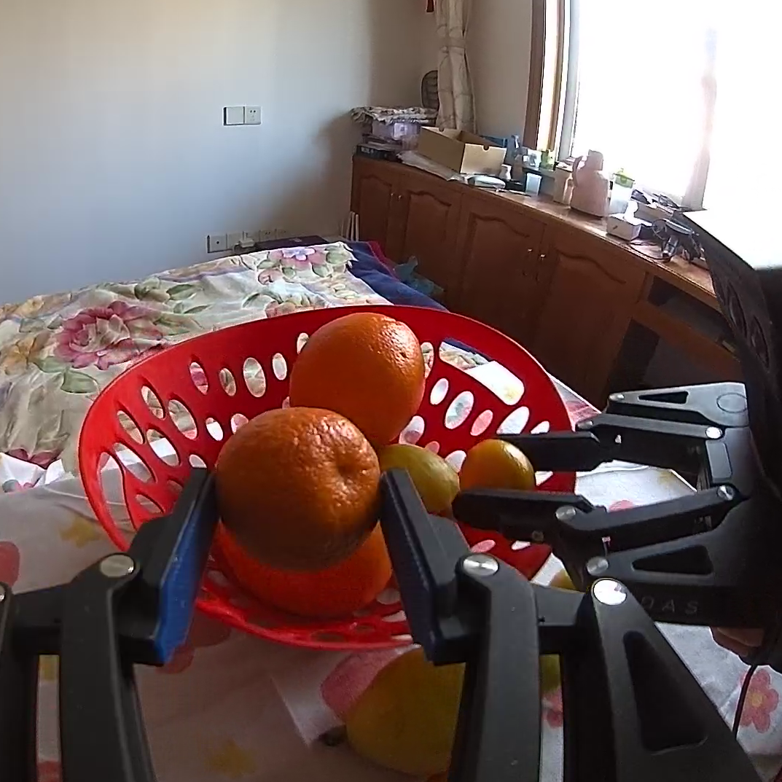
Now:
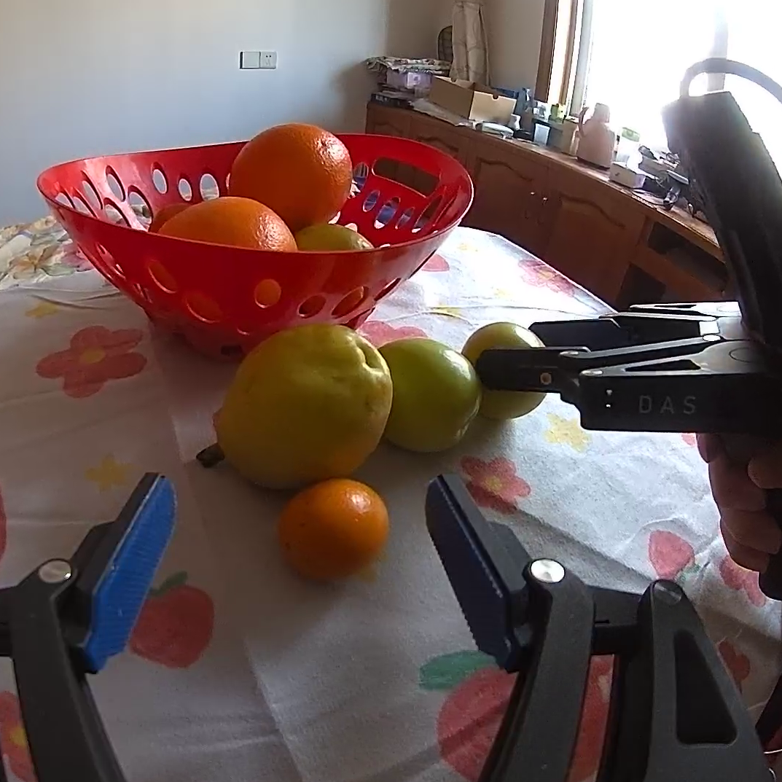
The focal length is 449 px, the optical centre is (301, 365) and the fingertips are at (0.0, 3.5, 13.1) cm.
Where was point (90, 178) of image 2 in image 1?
[125, 404]
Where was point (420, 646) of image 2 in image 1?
out of view
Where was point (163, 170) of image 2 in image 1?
[201, 361]
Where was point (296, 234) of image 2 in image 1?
[382, 463]
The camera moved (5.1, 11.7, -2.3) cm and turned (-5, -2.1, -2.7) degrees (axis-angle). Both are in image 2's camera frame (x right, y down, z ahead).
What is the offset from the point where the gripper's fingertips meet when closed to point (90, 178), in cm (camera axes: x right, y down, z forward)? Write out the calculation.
Match in image 1: (125, 404)
Lens distortion: too large to triangulate
Estimated depth ≈ 24.6 cm
Right of the camera ≈ -13.6 cm
Down from the camera ≈ -12.0 cm
Offset = (right, down, depth) - fingertips = (-13.6, -12.0, 24.6) - (0.0, 3.5, 13.1) = (-13.6, -15.5, 11.5) cm
Between the fingers? no
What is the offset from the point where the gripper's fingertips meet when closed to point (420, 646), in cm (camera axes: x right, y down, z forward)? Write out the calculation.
Match in image 1: out of view, so can't triangulate
Estimated depth ≈ 12.8 cm
Right of the camera ≈ 4.1 cm
Down from the camera ≈ 9.6 cm
Offset = (right, down, depth) - fingertips = (4.1, 9.6, 12.8) - (0.0, 3.5, 13.1) = (4.1, 6.1, -0.3) cm
Between the fingers? no
